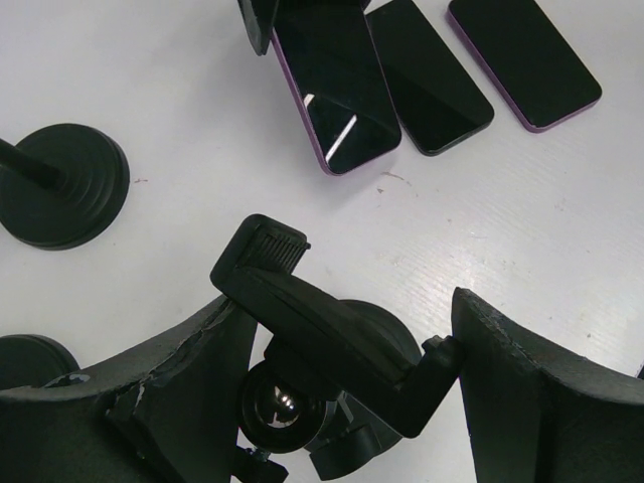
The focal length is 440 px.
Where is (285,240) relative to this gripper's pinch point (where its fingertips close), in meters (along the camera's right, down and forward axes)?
(-0.024, -0.020, 0.000)

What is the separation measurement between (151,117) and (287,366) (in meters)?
0.350

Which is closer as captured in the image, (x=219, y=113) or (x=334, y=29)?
(x=334, y=29)

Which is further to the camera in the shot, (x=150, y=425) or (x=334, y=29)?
(x=334, y=29)

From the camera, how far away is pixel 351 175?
36.4 cm

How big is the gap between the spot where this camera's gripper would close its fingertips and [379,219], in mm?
207

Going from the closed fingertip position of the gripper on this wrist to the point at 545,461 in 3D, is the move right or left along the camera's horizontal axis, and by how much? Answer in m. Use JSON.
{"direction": "right", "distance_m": 0.025}

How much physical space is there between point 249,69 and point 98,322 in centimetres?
25.2

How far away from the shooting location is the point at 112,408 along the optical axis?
0.063 metres

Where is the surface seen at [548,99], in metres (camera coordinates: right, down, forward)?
(0.188, -0.118, 0.346)

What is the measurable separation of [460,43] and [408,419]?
14.34 inches

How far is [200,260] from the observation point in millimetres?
365

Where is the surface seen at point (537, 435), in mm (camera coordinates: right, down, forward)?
(37, 33, 71)

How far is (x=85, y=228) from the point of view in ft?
1.234

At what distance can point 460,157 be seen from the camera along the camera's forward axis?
35.2 centimetres

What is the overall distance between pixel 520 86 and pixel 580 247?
0.143m

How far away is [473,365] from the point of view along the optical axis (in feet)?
0.371

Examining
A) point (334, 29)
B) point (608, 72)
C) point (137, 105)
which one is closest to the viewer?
point (334, 29)

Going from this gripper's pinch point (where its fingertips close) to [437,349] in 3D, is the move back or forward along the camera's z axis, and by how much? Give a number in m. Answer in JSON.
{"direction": "back", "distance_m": 0.034}

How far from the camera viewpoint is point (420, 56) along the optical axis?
14.80 inches

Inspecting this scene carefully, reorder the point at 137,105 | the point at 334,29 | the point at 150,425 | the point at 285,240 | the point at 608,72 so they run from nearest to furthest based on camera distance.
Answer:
the point at 150,425 < the point at 285,240 < the point at 334,29 < the point at 608,72 < the point at 137,105

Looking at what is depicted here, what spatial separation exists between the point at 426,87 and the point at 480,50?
5.8cm

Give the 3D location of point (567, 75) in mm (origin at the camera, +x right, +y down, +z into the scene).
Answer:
(206, -139, 349)

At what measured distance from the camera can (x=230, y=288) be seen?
133 millimetres

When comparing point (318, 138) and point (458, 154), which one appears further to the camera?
point (458, 154)

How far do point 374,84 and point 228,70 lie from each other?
16.6cm

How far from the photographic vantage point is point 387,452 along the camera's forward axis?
303mm
